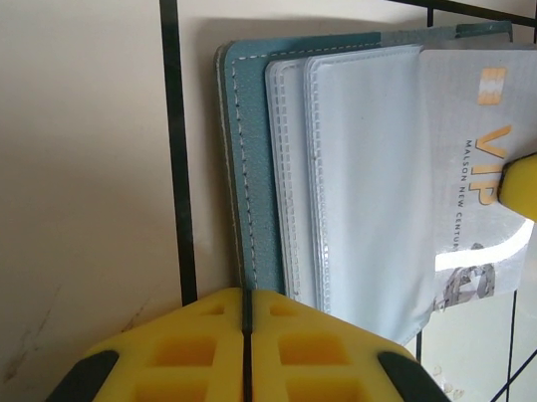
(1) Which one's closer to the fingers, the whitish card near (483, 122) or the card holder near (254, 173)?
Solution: In the comparison of the whitish card near (483, 122) and the card holder near (254, 173), the gripper's nearest is the card holder.
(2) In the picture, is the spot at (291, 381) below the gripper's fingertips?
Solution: Yes.
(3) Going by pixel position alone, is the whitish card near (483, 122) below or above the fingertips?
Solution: The whitish card near (483, 122) appears above the fingertips in the image.
